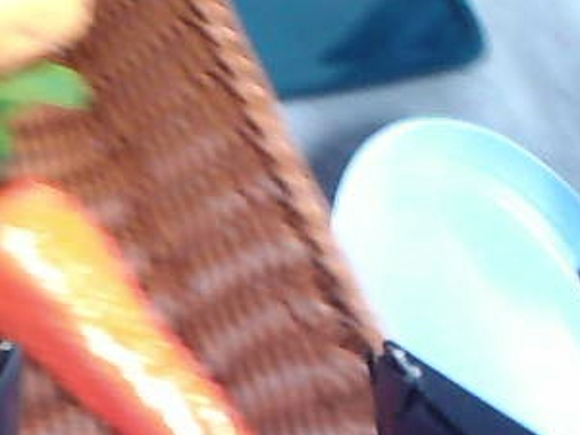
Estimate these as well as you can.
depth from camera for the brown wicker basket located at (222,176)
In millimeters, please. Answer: 285 millimeters
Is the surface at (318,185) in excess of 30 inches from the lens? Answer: no
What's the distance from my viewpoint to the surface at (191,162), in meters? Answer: 0.290 meters
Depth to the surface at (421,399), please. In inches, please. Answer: 3.9 inches
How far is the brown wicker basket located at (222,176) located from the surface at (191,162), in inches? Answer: 0.5 inches
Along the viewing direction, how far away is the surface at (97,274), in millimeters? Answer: 241 millimeters
